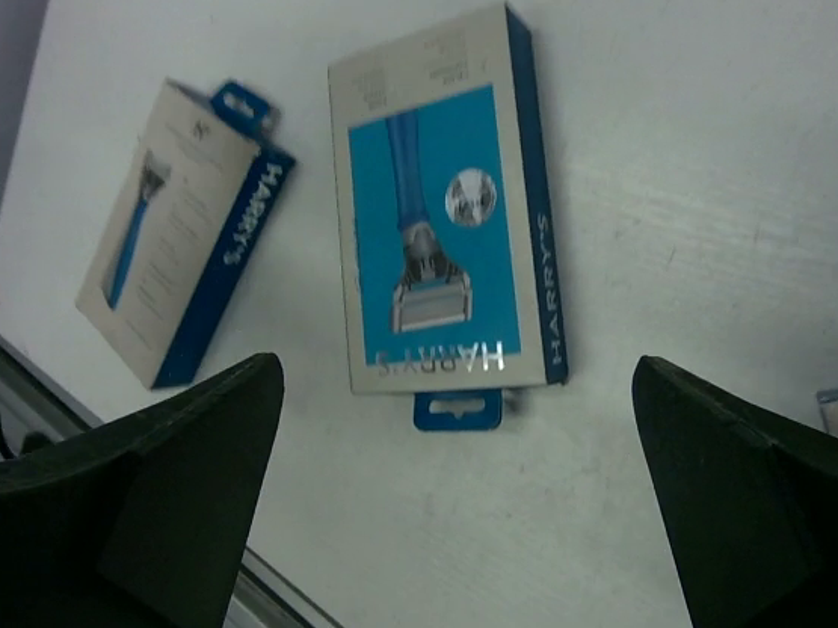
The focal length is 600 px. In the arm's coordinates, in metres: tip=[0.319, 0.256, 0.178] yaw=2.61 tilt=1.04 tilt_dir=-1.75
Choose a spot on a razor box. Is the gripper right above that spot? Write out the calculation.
Razor box: at (452, 295)
Going straight down, the gripper lands at: (620, 341)
Offset right in the image ≈ -0.074 m
Offset up in the image ≈ 0.024 m
Image right, in the arm's axes = (cos(yaw), sin(yaw)) = (cos(2.61), sin(2.61)) = (-0.862, 0.507)
Image up, in the arm's axes = (-sin(yaw), cos(yaw)) = (-0.507, -0.862)
Move = offset right × image right + offset up × image up = -0.074 × (-0.862, 0.507) + 0.024 × (-0.507, -0.862) = (0.052, -0.058) m
New position = tip + move = (0.319, 0.256) + (0.052, -0.058) = (0.371, 0.198) m
Length of the move = √(0.052² + (-0.058)²) = 0.078 m
Lined up (within 0.02 m)? 0.078 ≥ 0.02, so no
